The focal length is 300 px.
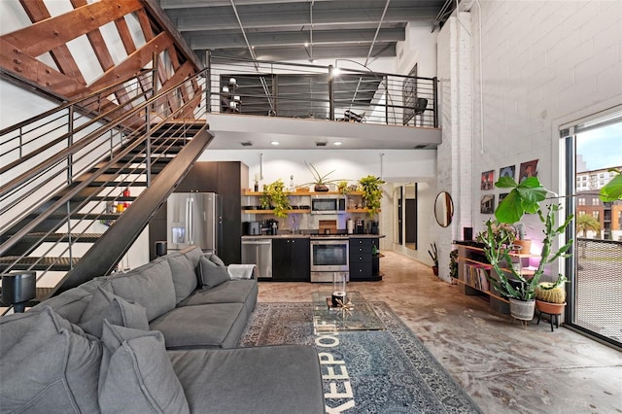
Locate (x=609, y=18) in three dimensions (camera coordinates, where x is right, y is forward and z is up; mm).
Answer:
(2930, 2918, 1843)

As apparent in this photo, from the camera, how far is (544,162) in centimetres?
378

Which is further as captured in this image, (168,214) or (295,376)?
(168,214)

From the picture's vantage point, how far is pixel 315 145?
6148 mm

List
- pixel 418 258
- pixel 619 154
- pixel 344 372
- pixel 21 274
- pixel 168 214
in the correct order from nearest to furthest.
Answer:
pixel 21 274 < pixel 344 372 < pixel 619 154 < pixel 168 214 < pixel 418 258

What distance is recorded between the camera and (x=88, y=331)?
156cm

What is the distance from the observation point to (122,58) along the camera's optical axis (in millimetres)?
5258

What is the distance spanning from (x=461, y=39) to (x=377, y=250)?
4.17 meters

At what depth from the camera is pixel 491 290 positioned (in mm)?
4094

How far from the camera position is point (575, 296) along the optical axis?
11.4ft

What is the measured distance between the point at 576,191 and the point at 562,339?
166cm

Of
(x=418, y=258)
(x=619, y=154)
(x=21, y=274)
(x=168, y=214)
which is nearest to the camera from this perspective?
(x=21, y=274)

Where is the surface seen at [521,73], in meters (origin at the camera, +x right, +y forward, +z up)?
(2.92, 4.14, 1.86)

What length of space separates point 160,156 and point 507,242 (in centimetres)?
475

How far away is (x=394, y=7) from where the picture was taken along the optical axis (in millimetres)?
6016

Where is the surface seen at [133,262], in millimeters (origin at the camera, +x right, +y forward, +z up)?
(-3494, 5863, -1101)

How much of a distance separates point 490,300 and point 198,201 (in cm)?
505

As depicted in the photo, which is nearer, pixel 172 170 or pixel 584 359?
pixel 584 359

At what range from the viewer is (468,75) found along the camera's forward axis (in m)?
5.32

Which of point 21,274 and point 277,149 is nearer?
point 21,274

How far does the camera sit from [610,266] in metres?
3.05

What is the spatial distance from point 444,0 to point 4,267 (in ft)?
25.3

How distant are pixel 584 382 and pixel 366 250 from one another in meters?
3.73
